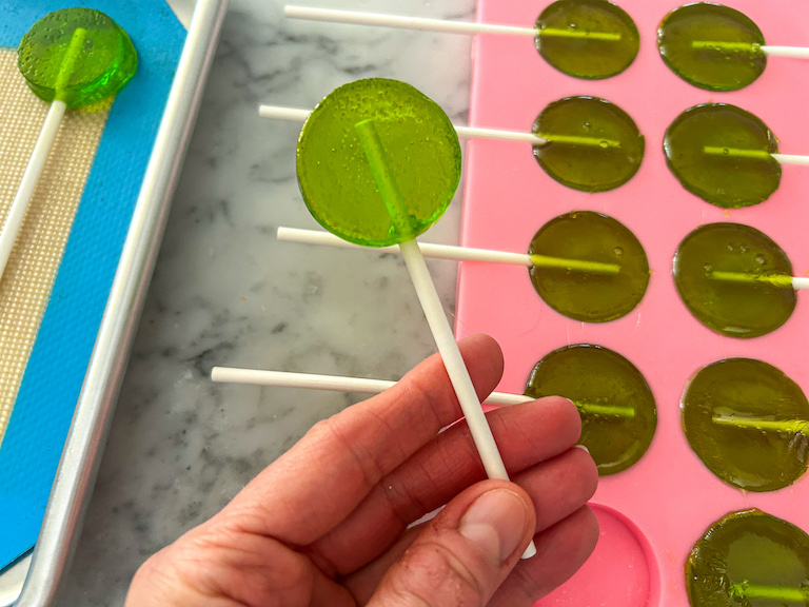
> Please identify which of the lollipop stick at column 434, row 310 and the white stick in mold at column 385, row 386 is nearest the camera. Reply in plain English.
Of the lollipop stick at column 434, row 310 and the white stick in mold at column 385, row 386, the one in front from the camera's view is the lollipop stick.
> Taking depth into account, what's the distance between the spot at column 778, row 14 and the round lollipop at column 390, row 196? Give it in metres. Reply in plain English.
The segment joining the spot at column 778, row 14 and the round lollipop at column 390, row 196 has a length of 0.177 metres.
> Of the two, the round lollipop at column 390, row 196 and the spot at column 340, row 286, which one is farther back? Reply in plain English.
When the round lollipop at column 390, row 196 and the spot at column 340, row 286 are compared by camera distance, the farther is the spot at column 340, row 286.
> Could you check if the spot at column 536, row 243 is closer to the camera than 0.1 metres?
Nope
